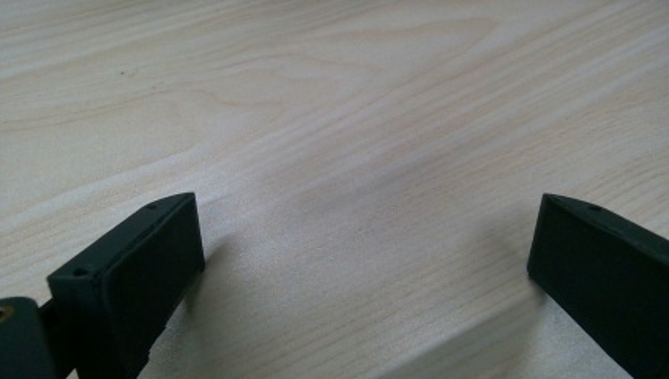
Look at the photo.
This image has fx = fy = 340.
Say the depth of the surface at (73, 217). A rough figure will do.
approximately 104 millimeters

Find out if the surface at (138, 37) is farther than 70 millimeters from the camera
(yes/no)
yes

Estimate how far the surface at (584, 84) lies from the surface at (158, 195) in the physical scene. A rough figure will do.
approximately 155 millimeters

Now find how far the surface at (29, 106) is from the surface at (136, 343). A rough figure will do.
approximately 113 millimeters

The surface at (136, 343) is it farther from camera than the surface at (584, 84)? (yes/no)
no

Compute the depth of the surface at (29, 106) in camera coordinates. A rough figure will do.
approximately 123 millimeters

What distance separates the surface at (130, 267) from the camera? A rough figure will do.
approximately 60 millimeters

